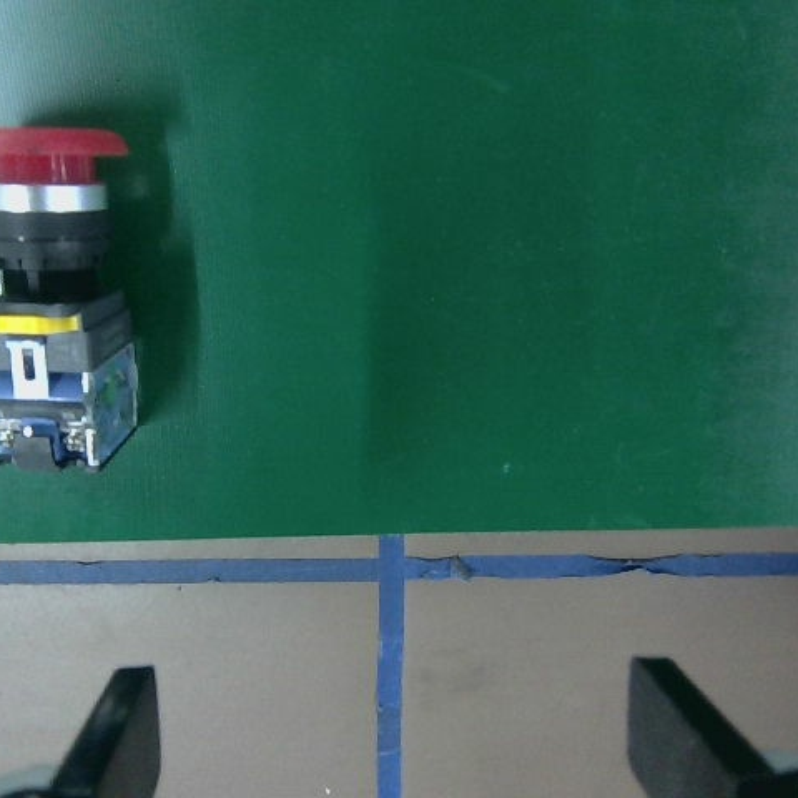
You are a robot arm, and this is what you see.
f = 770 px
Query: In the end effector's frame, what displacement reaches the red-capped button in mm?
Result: left 77 mm, up 109 mm, forward 22 mm
